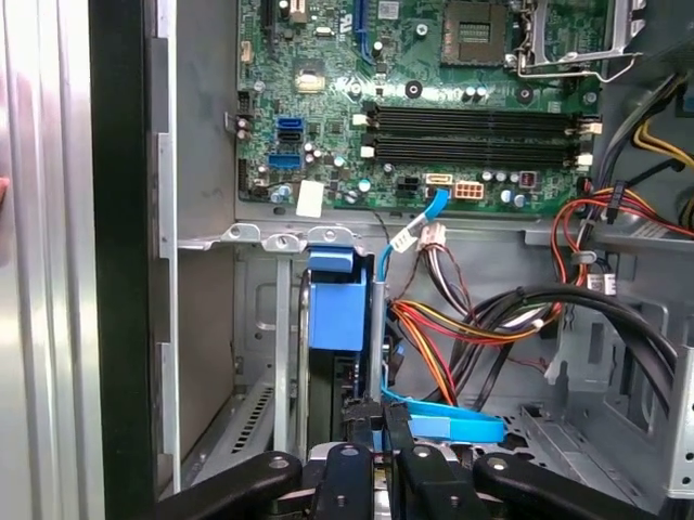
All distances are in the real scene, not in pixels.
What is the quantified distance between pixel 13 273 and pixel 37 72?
0.16m

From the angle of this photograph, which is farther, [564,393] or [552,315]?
[564,393]

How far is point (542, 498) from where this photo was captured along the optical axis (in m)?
0.10

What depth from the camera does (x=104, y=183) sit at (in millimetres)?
149

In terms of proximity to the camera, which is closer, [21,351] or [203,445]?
[203,445]

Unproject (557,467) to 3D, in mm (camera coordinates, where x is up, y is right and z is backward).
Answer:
(-121, 127, -255)

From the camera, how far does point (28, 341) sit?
0.34 metres

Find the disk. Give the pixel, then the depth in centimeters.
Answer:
[334, 309], 16.8 centimeters

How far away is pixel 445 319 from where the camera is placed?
0.841ft

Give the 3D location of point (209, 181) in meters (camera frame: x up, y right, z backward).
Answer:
(0.051, -0.084, -0.262)

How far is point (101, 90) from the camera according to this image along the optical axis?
5.71 inches

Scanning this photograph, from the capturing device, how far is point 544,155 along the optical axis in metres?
0.29

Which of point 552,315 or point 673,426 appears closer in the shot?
point 673,426

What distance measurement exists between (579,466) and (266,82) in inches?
12.64

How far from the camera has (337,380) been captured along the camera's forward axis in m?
0.18

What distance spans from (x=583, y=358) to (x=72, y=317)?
376mm

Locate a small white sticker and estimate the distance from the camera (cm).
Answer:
[311, 195], 25.2 cm

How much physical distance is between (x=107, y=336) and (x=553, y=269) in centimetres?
28.9

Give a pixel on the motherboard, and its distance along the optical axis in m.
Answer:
[326,98], 0.296 m

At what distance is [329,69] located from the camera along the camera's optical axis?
0.966 ft
